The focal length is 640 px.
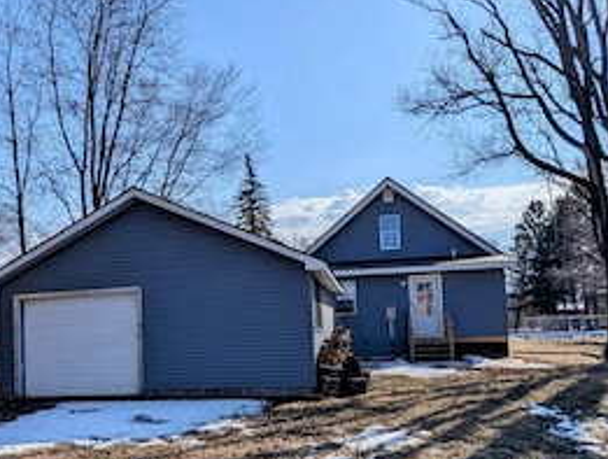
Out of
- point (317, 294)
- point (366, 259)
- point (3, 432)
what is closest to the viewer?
point (3, 432)

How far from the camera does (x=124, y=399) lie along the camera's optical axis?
11.6 meters

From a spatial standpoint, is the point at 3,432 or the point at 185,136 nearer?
the point at 3,432

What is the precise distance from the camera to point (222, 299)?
1184 cm

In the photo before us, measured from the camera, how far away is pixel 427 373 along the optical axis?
15.2m

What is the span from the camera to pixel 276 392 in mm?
11587

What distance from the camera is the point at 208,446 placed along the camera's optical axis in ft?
24.6

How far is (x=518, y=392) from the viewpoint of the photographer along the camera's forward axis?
1162 centimetres

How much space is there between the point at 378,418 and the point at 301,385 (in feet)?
8.70

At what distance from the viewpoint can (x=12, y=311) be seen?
12.2 metres

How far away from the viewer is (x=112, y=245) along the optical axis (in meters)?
12.2

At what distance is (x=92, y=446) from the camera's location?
7.60 m

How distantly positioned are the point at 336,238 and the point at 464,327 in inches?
201

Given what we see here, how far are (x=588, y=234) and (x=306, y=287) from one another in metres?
34.4

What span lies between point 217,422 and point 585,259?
34.4m

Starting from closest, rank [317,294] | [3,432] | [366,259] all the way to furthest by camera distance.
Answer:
[3,432], [317,294], [366,259]

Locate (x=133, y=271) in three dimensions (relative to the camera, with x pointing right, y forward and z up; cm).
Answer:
(-334, 1203, -86)

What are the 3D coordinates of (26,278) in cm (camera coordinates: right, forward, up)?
(-560, 1223, -102)

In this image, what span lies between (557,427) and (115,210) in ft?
27.7

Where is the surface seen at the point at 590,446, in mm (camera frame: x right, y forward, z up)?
(3217, 7320, -2510)

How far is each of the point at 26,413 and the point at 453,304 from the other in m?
13.3

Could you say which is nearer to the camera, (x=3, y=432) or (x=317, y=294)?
(x=3, y=432)
